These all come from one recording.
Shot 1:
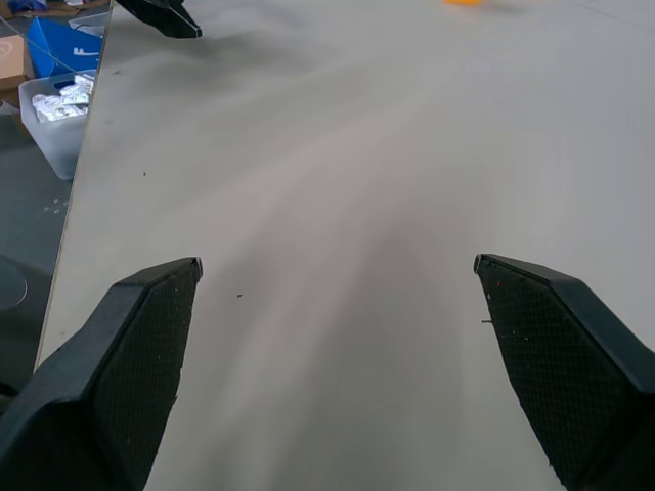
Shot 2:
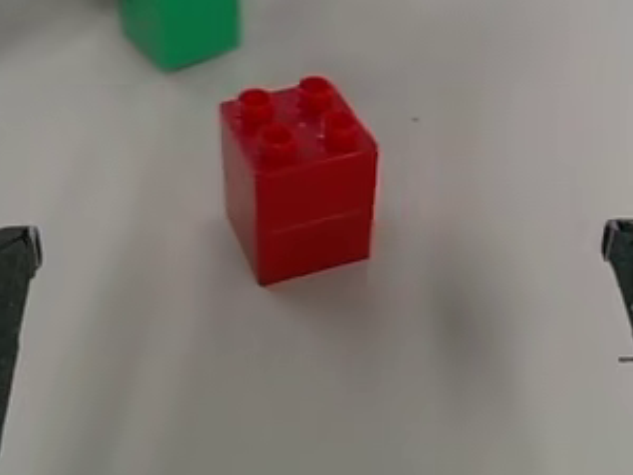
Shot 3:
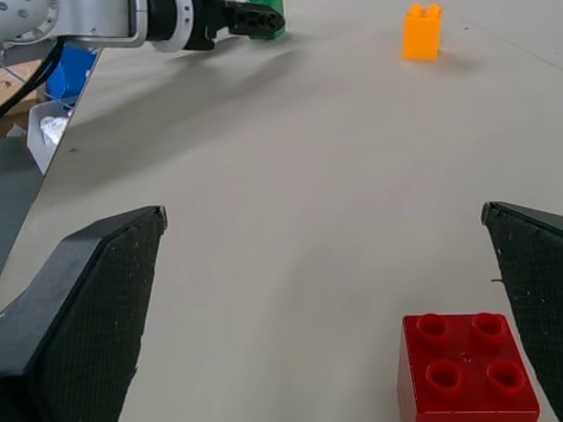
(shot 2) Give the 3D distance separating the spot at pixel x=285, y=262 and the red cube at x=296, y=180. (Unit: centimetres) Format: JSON {"result_cm": 2.6}
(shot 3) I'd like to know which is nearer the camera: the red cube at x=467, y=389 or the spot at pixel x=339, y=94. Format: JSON {"result": "red cube at x=467, y=389"}
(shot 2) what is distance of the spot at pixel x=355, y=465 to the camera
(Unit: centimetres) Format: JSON {"result_cm": 17.9}
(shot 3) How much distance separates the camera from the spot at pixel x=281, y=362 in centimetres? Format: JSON {"result_cm": 18.0}
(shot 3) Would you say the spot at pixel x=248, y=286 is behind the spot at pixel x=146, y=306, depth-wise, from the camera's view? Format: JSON {"result": true}
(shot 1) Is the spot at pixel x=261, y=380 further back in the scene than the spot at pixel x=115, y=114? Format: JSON {"result": false}
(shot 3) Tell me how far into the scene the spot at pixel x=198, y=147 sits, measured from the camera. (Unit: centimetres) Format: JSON {"result_cm": 31.7}
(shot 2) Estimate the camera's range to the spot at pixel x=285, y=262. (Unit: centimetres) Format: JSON {"result_cm": 21.2}
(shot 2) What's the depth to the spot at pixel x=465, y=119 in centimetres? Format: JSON {"result_cm": 26.6}
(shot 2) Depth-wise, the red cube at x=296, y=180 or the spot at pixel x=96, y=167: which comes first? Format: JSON {"result": "red cube at x=296, y=180"}
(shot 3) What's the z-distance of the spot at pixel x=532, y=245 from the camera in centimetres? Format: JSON {"result_cm": 8.4}
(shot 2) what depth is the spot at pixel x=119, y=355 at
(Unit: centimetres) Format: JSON {"result_cm": 19.7}
